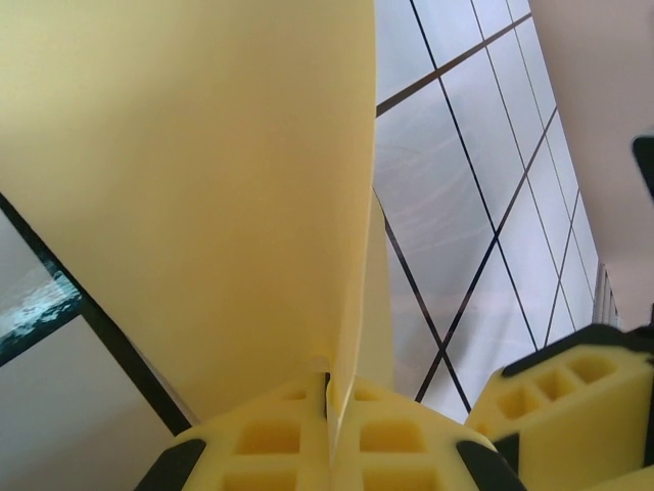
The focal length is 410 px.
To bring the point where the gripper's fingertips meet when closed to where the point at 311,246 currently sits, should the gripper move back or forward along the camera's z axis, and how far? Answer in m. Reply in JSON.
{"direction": "forward", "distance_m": 0.032}

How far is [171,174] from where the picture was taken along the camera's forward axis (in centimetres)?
9.4

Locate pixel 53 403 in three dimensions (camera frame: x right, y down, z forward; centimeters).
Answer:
(-4.7, 2.7, 7.0)

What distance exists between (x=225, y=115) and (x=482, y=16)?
0.26 metres

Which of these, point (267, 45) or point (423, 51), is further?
point (423, 51)

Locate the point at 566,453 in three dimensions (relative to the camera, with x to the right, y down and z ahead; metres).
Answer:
(0.067, 0.057, 0.110)

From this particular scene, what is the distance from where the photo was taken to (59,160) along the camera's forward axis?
0.08 meters

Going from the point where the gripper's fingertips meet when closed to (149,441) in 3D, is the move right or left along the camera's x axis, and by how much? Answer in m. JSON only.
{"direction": "left", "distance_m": 0.037}

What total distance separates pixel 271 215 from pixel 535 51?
41.3cm

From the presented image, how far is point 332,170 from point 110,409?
0.10m

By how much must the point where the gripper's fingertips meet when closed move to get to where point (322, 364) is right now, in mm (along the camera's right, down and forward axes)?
(-2, 2, 30)

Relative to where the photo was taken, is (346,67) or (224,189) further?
(346,67)

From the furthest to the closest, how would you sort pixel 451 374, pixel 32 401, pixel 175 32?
pixel 451 374 → pixel 175 32 → pixel 32 401

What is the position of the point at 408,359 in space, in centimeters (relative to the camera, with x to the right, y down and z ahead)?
(3.2, 4.2, 15.4)

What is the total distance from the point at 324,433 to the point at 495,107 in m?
0.27

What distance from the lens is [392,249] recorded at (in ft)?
0.52

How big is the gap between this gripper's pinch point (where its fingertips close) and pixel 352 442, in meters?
0.03

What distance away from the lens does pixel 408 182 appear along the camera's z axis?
6.81 inches

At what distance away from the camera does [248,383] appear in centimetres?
10.1

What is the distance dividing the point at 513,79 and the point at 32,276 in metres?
0.36

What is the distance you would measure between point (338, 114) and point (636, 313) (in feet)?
1.94

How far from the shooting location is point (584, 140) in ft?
1.53

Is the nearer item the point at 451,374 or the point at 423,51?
the point at 451,374

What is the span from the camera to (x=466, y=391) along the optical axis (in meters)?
0.18

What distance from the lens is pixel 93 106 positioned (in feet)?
0.27

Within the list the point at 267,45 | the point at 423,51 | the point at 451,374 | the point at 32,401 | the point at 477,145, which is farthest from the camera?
the point at 477,145

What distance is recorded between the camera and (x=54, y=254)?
7.3 centimetres
